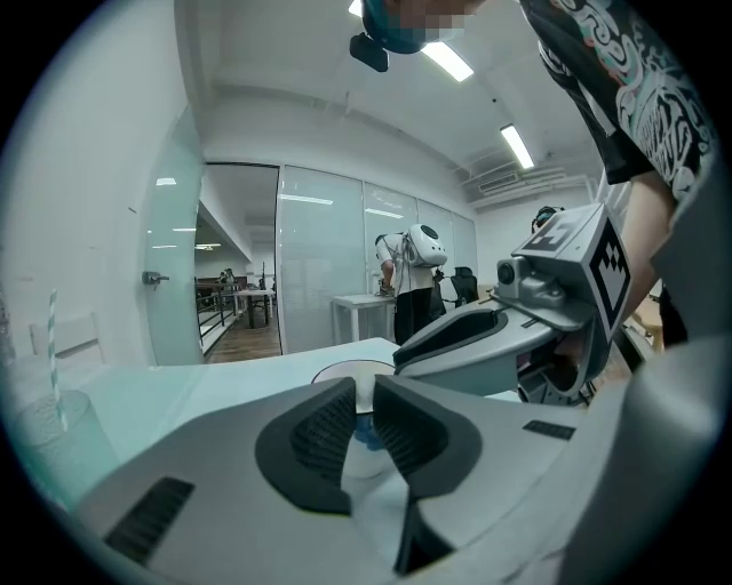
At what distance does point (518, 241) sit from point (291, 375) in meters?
4.78

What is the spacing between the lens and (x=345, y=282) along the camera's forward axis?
6.688 ft

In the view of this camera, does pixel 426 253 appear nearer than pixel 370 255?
Yes

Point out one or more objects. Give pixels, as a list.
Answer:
- striped straw [52,333]

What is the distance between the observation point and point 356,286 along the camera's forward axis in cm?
211.0

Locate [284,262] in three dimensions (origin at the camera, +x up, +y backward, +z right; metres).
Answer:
(0.295, -1.669, -0.826)

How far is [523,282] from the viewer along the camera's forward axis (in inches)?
3.98

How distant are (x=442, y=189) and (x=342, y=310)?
10.303ft

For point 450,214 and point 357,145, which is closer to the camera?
point 357,145

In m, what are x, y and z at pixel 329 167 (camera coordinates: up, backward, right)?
(1.556, -1.877, -0.434)

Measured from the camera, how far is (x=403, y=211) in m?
2.50

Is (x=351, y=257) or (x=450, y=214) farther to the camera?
(x=450, y=214)

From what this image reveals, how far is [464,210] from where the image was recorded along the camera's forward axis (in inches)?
138.61

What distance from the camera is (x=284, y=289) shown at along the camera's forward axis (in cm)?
167.8

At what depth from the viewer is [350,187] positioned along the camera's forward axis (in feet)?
6.66

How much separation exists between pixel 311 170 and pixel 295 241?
914 mm

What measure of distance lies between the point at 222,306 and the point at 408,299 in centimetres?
342.3

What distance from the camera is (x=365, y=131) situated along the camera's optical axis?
2.09 meters
